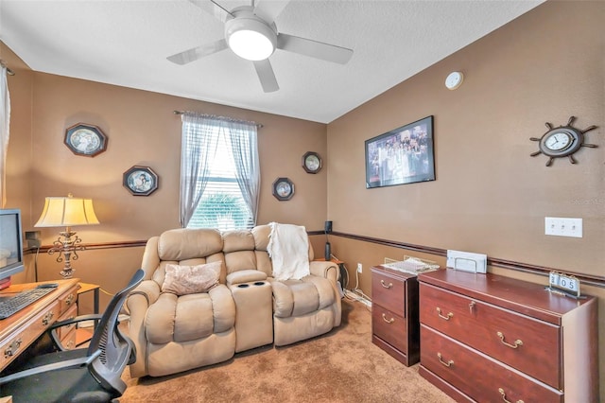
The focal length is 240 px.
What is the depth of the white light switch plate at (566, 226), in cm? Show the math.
Edge pixels: (544, 226), (582, 228)
Real size ≈ 24.2 cm
Apparent size = √((582 − 544)² + (228 − 226)²) = 38 px
Depth = focal length × real size ÷ apparent size = 240 × 24.2 ÷ 38 = 152.8 cm
